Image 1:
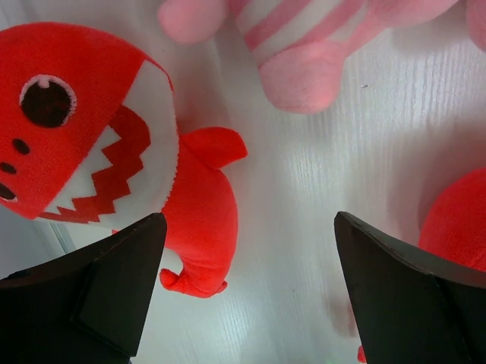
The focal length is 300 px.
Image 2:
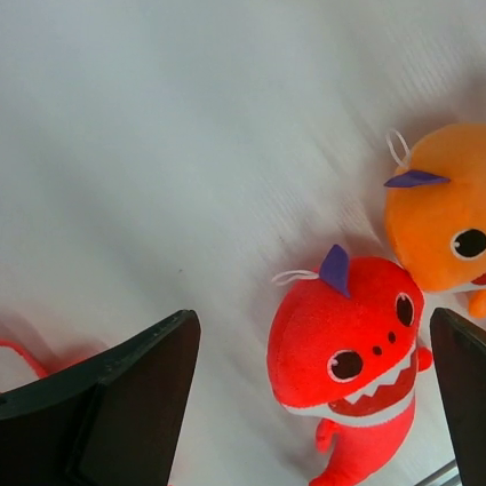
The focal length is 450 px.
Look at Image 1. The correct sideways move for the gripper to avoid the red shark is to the right.
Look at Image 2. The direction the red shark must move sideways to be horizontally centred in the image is left.
